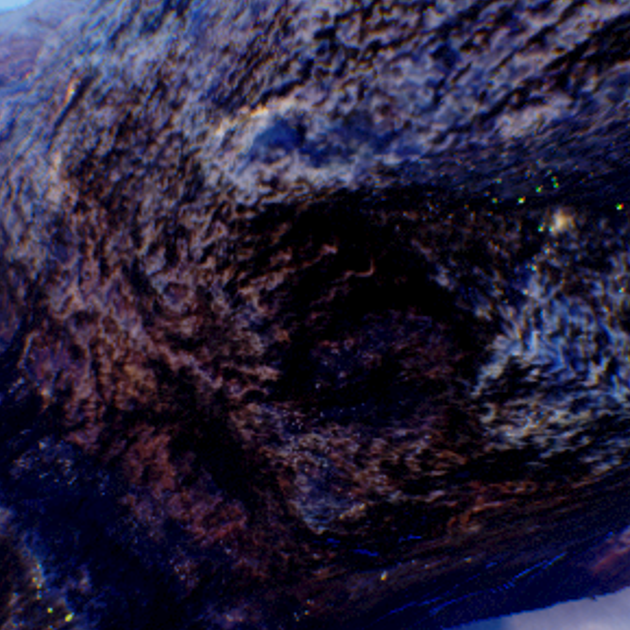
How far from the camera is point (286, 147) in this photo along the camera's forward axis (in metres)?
1.58

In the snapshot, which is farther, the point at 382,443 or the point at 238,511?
the point at 238,511

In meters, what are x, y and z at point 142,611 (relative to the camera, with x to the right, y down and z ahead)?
(-0.56, 0.96, 2.11)

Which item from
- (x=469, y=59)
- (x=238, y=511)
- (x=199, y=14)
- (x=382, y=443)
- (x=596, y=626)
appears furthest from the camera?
(x=596, y=626)

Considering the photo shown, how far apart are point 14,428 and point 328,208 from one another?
1.39m

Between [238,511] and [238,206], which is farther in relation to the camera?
[238,511]

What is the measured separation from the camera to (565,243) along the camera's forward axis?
1.72 metres

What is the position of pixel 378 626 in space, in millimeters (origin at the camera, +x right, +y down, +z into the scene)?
(251, 1248, 2642)

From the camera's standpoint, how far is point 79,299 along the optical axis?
204 centimetres

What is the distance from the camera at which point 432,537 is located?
6.04ft

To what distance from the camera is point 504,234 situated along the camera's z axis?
169 cm

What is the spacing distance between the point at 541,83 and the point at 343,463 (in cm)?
97

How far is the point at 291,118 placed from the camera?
5.23 feet

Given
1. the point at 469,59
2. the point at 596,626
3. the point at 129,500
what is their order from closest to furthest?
the point at 469,59, the point at 129,500, the point at 596,626

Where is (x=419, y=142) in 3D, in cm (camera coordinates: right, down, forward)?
(21, -34, 153)

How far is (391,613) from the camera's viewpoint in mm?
2569

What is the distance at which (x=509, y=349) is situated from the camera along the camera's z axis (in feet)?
4.92

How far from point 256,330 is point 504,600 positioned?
2596mm

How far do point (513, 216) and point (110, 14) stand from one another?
1.71 meters

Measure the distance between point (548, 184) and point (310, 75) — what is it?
589 millimetres

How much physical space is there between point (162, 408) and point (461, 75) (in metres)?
1.14

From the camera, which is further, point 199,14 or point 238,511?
point 238,511

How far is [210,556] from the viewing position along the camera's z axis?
7.26 ft
